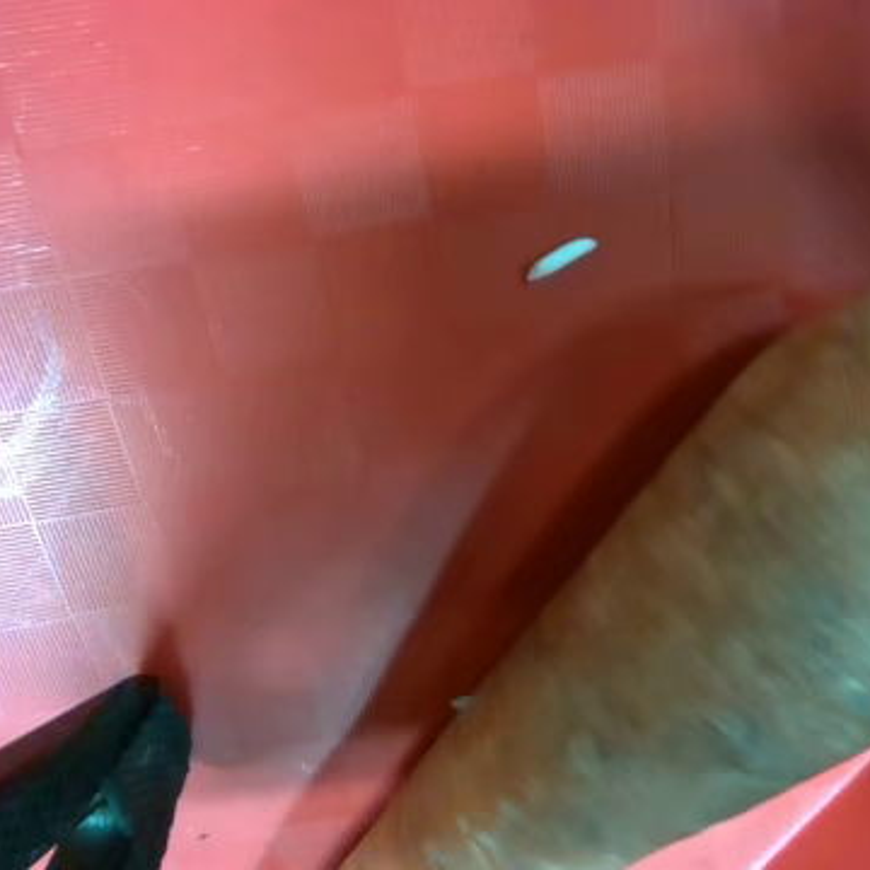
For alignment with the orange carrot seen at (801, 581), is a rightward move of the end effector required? yes
